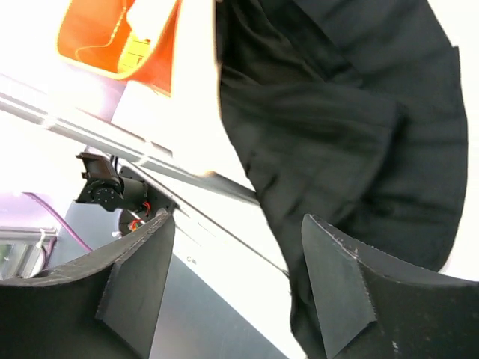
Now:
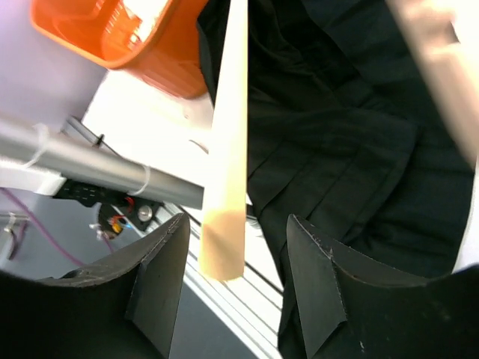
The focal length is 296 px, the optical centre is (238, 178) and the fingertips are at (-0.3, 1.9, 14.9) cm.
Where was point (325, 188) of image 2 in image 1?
[316, 166]
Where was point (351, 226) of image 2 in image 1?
[342, 204]
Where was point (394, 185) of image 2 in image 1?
[381, 162]
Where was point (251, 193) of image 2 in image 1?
[251, 176]
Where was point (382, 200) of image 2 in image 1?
[371, 177]
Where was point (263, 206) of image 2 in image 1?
[263, 190]
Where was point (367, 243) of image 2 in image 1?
[366, 219]
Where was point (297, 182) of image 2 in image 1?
[290, 160]
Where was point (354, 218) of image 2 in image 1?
[345, 196]
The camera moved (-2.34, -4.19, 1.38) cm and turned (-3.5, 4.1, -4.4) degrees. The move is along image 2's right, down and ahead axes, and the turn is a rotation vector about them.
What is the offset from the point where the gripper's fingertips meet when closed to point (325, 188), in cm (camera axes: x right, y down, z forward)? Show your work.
Same point in image 1: (316, 166)
Lens distortion: small
Corrected for the turn = (316, 166) rotated by (3.5, -4.1, 4.4) degrees = (295, 153)
Disparity in y = 153 − 188 = -35 px
Pixels from centre = 153 − 178 = -25 px
Depth = (focal length × move down − pixels from centre × move ahead) ÷ disparity = (296 × (-4.19) − (-25) × 1.38) ÷ (-35) = (-1240.24 − (-34.5)) ÷ (-35) = -1205.74 ÷ (-35) = 34.4 cm
Right of the camera = (x − centre x) × depth ÷ focal length = (325 − 238) × 34.4 ÷ 296 = 10.1 cm
Down from the camera = (y − centre y) × depth ÷ focal length = (188 − 178) × 34.4 ÷ 296 = 1.2 cm
Offset = (right, down, depth) − fingertips = (10.1, 1.2, 34.4) − (-0.3, 1.9, 14.9) = (10.4, -0.7, 19.5) cm
Between the fingers? no
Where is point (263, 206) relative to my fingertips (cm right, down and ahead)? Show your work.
Same point in image 1: (263, 190)
Lens distortion: small
Corrected for the turn = (263, 190) rotated by (3.5, -4.1, 4.4) degrees = (241, 173)
Disparity in y = 173 − 206 = -33 px
Pixels from centre = 173 − 178 = -5 px
Depth = (focal length × move down − pixels from centre × move ahead) ÷ disparity = (296 × (-4.19) − (-5) × 1.38) ÷ (-33) = (-1240.24 − (-6.9)) ÷ (-33) = -1233.34 ÷ (-33) = 37.4 cm
Right of the camera ≈ 3.3 cm
Down from the camera ≈ 3.6 cm
Offset = (right, down, depth) − fingertips = (3.3, 3.6, 37.4) − (-0.3, 1.9, 14.9) = (3.6, 1.7, 22.5) cm
Between the fingers? no
